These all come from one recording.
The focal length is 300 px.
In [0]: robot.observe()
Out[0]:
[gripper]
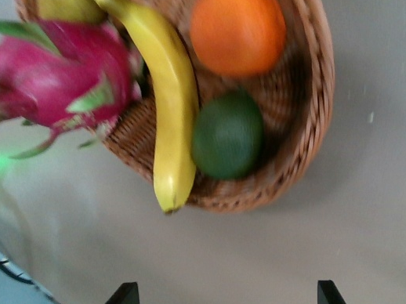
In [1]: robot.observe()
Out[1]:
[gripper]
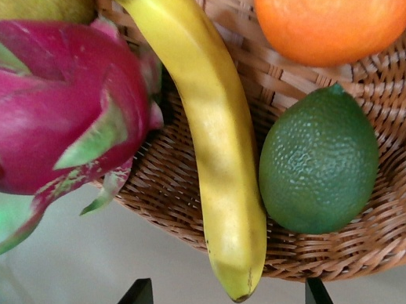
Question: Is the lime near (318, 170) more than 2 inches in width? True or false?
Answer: true

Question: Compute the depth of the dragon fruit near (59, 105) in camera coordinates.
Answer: 5.7 inches or so.

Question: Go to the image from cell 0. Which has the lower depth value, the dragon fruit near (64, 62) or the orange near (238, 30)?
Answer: The orange, it seems.

